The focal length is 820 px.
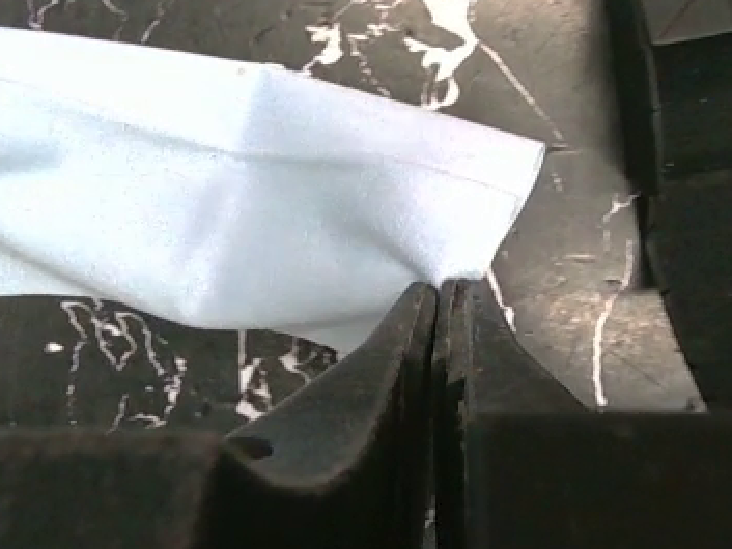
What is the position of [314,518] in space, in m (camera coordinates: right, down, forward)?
(-0.003, 0.014, 0.049)

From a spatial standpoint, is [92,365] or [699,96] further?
[92,365]

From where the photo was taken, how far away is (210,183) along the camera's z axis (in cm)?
15.3

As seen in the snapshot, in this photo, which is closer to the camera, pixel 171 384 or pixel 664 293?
pixel 664 293

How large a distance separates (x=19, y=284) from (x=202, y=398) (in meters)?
0.059

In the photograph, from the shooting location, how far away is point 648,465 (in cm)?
3.3

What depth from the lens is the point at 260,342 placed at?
0.703ft

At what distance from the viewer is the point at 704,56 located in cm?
18.6

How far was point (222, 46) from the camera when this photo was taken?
0.649ft

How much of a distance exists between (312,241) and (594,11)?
93mm

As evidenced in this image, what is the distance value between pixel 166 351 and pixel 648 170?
0.416 feet

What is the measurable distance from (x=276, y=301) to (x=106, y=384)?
78 mm

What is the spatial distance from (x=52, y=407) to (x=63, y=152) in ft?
0.285

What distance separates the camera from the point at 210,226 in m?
0.157

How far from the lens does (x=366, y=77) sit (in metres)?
0.197

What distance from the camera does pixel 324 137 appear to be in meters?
0.146

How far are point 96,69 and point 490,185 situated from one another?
77 mm

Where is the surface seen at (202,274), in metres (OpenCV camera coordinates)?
(-0.031, 0.000, 0.162)

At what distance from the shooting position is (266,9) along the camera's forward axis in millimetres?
195

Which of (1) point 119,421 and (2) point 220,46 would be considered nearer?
(2) point 220,46

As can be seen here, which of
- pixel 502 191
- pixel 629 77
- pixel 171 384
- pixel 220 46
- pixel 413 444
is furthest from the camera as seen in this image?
pixel 171 384

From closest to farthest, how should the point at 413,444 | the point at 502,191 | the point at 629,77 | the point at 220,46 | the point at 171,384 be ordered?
1. the point at 413,444
2. the point at 502,191
3. the point at 629,77
4. the point at 220,46
5. the point at 171,384

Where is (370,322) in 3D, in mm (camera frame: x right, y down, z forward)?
(1, 9, 159)
